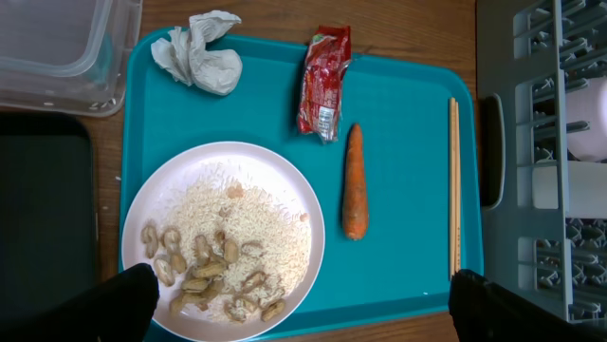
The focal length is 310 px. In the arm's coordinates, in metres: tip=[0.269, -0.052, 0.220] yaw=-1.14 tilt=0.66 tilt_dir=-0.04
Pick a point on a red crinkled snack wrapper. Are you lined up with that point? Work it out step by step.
Red crinkled snack wrapper: pixel (329, 50)
Spot straight below the gripper: (228, 230)
Gap right in the picture ≈ 0.098 m
Gap up in the picture ≈ 0.194 m
Picture right, in the arm's axes = (cos(yaw), sin(yaw)) = (cos(-1.14), sin(-1.14)) = (0.418, -0.909)
Picture up, in the arm's axes = (-sin(yaw), cos(yaw)) = (0.909, 0.418)
Move = gap right × picture right + gap up × picture up = 0.098 × (0.418, -0.909) + 0.194 × (0.909, 0.418) = (0.217, -0.008) m
Goal = tip + move = (0.269, -0.052) + (0.217, -0.008) = (0.486, -0.060) m
Length of the move = √(0.217² + (-0.008)²) = 0.217 m
Lined up (within 0.02 m)? 0.217 ≥ 0.02, so no
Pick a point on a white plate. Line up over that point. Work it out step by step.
White plate: pixel (251, 161)
Spot straight below the gripper: (228, 230)
Gap right in the picture ≈ 0.020 m
Gap up in the picture ≈ 0.068 m
Picture right, in the arm's axes = (cos(yaw), sin(yaw)) = (cos(-1.14), sin(-1.14)) = (0.418, -0.909)
Picture up, in the arm's axes = (-sin(yaw), cos(yaw)) = (0.909, 0.418)
Move = gap right × picture right + gap up × picture up = 0.020 × (0.418, -0.909) + 0.068 × (0.909, 0.418) = (0.070, 0.010) m
Goal = tip + move = (0.269, -0.052) + (0.070, 0.010) = (0.339, -0.042) m
Length of the move = √(0.070² + 0.010²) = 0.071 m
Lined up to begin with (within 0.02 m)? 0.071 ≥ 0.02, so no
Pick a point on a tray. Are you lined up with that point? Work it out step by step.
Tray: pixel (382, 281)
Spot straight below the gripper: (228, 230)
Gap right in the picture ≈ 0.180 m
Gap up in the picture ≈ -0.062 m
Picture right, in the arm's axes = (cos(yaw), sin(yaw)) = (cos(-1.14), sin(-1.14)) = (0.418, -0.909)
Picture up, in the arm's axes = (-sin(yaw), cos(yaw)) = (0.909, 0.418)
Move = gap right × picture right + gap up × picture up = 0.180 × (0.418, -0.909) + (-0.062) × (0.909, 0.418) = (0.019, -0.190) m
Goal = tip + move = (0.269, -0.052) + (0.019, -0.190) = (0.288, -0.242) m
Length of the move = √(0.019² + (-0.190)²) = 0.191 m
Lined up (within 0.02 m)? 0.191 ≥ 0.02, so no
